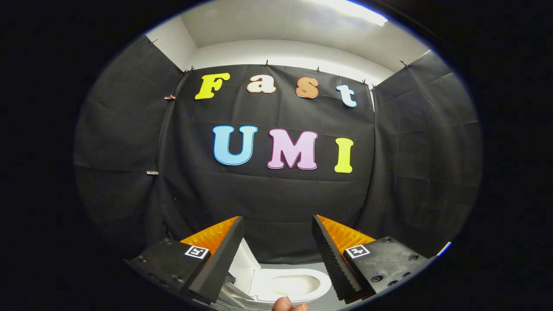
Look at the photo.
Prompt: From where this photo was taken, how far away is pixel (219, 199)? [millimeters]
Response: approx. 879 mm

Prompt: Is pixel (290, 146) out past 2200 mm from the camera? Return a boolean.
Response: false

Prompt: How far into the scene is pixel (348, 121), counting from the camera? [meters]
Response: approx. 1.038 m

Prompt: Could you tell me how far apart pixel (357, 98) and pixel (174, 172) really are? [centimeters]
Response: approx. 173.0 cm

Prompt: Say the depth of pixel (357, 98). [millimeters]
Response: approx. 1060 mm

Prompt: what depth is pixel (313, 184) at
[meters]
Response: approx. 0.963 m

